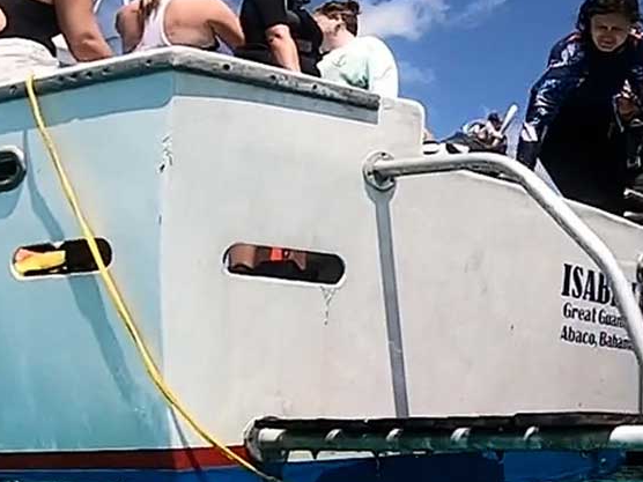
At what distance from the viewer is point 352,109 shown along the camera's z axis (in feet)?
15.0

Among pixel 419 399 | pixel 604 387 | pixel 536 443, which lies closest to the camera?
pixel 536 443

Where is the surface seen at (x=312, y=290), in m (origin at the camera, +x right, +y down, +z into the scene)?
(-0.02, 0.14, 4.52)

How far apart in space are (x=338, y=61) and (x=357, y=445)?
2320mm

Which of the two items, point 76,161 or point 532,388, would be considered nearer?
point 76,161

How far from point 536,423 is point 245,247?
3.09 ft

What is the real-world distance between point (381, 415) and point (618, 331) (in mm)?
1506

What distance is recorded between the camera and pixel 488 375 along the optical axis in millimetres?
5080

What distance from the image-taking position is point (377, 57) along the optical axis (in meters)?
6.07

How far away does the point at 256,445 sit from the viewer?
430cm

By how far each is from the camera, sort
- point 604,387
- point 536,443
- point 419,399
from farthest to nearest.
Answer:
point 604,387
point 419,399
point 536,443

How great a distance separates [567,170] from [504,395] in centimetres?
180

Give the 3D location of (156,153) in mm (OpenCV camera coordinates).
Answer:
(-415, -229, 4198)

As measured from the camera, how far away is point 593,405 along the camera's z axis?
18.8 feet

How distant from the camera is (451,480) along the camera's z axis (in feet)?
15.6

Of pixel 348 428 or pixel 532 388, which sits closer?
pixel 348 428

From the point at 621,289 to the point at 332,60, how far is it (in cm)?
228

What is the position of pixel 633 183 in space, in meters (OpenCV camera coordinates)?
(1.36, -0.25, 6.71)

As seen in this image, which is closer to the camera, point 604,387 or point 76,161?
point 76,161

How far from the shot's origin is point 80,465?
445 cm

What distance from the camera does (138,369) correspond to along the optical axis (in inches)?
168

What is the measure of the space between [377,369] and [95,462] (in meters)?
0.86

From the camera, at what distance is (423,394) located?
16.0 ft
